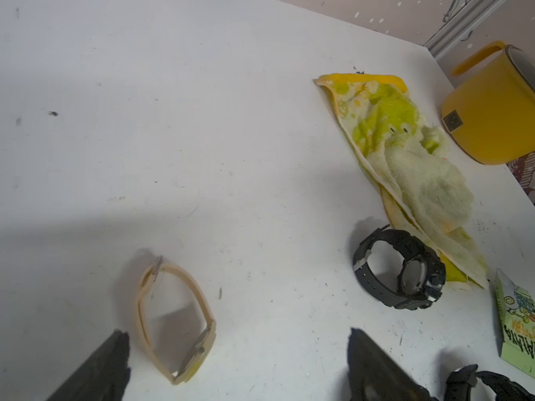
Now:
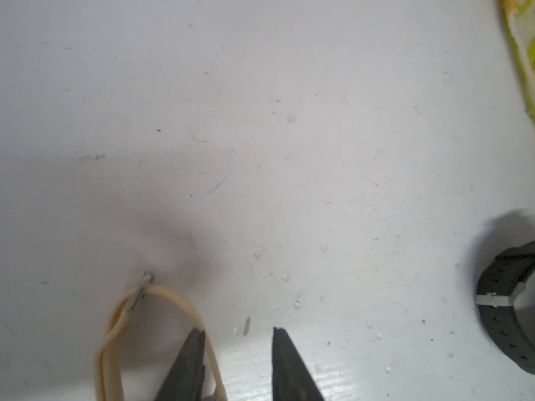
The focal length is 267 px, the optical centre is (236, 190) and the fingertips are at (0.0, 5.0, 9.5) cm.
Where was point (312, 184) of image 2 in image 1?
[248, 208]
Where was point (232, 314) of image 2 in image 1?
[210, 286]
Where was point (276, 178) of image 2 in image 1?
[227, 206]
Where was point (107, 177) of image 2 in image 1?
[127, 208]
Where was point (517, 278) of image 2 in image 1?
[366, 248]
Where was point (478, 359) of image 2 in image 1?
[363, 305]
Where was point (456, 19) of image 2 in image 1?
[312, 121]
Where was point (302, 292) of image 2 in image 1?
[251, 270]
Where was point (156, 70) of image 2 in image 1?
[151, 150]
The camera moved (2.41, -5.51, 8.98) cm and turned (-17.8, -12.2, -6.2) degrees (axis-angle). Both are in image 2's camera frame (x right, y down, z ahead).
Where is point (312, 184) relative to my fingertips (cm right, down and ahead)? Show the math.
Same point in image 1: (248, 208)
Lens distortion: small
With the camera's turn undone = (248, 208) rotated by (17.8, 12.2, 6.2) degrees = (310, 127)
Disparity in y = 127 - 184 = -57 px
Pixels from centre = 127 - 190 = -63 px
Depth = (focal length · move down - pixels from centre · move ahead) / disparity = (267 · (-5.51) - (-63) · 8.98) / (-57) = (-1471.17 - (-565.74)) / (-57) = -905.43 / (-57) = 15.9 cm
Right of the camera = (x - centre x) · depth / focal length = (312 - 236) · 15.9 / 267 = 4.5 cm
Down from the camera = (y - centre y) · depth / focal length = (184 - 190) · 15.9 / 267 = -0.4 cm
From the fingertips = (right, down, depth) - fingertips = (4.5, -0.4, 15.9) - (0.0, 5.0, 9.5) = (4.5, -5.4, 6.4) cm
Would the fingertips close on that exact spot? no
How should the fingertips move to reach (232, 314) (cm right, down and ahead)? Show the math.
Same point in image 1: (210, 286)
Lens distortion: small
With the camera's turn undone = (210, 286) rotated by (17.8, 12.2, 6.2) degrees = (262, 199)
Disparity in y = 199 - 314 = -115 px
Pixels from centre = 199 - 190 = 9 px
Depth = (focal length · move down - pixels from centre · move ahead) / disparity = (267 · (-5.51) - 9 · 8.98) / (-115) = (-1471.17 - 80.82) / (-115) = -1551.99 / (-115) = 13.5 cm
Right of the camera ≈ -0.2 cm
Down from the camera ≈ 5.9 cm
From the fingertips = (right, down, depth) - fingertips = (-0.2, 5.9, 13.5) - (0.0, 5.0, 9.5) = (-0.2, 0.9, 4.0) cm
Would the fingertips close on that exact spot? no
